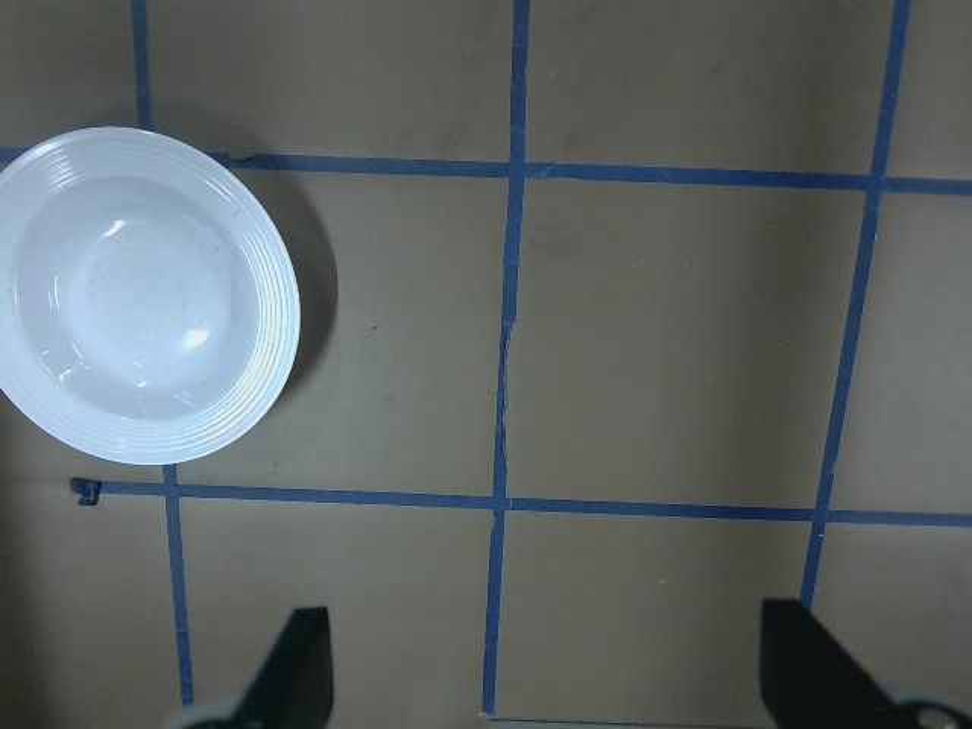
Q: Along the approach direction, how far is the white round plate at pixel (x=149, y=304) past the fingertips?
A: 33.9 centimetres from the fingertips.
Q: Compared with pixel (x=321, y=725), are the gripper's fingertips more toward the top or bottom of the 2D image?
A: The gripper's fingertips are nearer the top of the 2D image than pixel (x=321, y=725).
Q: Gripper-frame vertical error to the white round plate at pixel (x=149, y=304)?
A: It's 6.2 centimetres up in the gripper's frame.
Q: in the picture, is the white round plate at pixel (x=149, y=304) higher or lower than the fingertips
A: The white round plate at pixel (x=149, y=304) is higher in the picture.
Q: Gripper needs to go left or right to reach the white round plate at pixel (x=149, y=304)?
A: Left!
